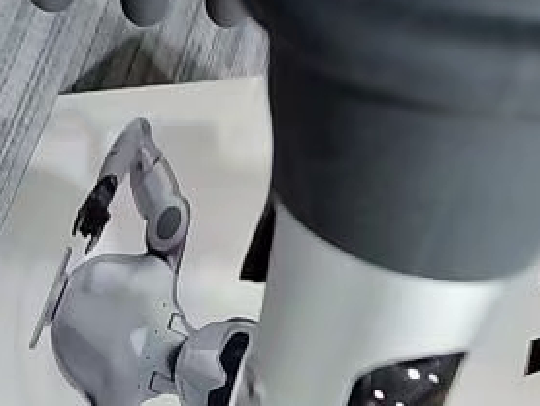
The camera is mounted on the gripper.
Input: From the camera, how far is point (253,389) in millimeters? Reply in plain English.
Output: 117 mm or so.
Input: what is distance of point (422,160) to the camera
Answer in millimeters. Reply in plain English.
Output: That's 70 mm.
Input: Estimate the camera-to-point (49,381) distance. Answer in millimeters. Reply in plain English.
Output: Close to 468 mm.
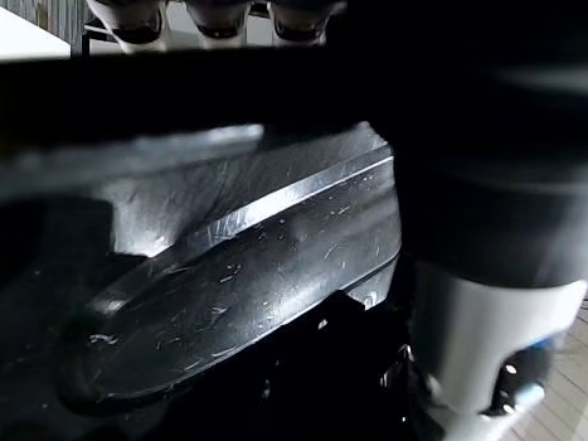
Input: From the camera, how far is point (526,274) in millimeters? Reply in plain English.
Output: 68 mm or so.
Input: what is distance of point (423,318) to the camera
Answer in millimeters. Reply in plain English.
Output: That's 87 mm.
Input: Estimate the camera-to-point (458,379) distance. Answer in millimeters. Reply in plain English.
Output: Close to 88 mm.
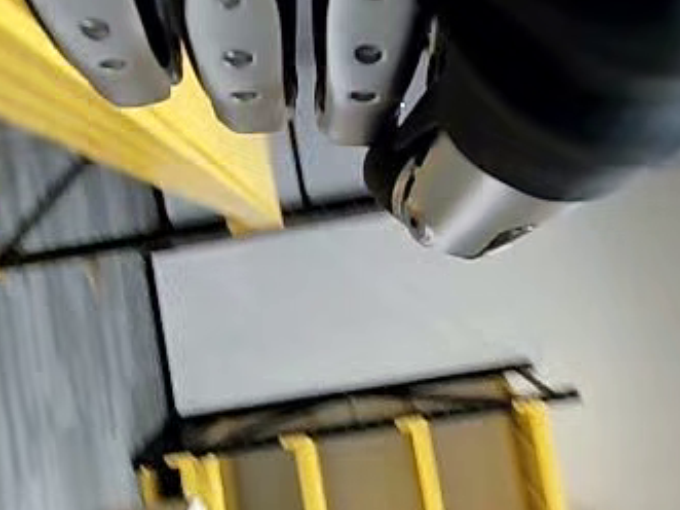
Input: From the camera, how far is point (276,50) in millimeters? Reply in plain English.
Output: 95 mm or so.
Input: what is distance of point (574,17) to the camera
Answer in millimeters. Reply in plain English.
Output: That's 62 mm.
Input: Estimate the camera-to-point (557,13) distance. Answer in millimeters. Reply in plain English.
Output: Close to 63 mm.
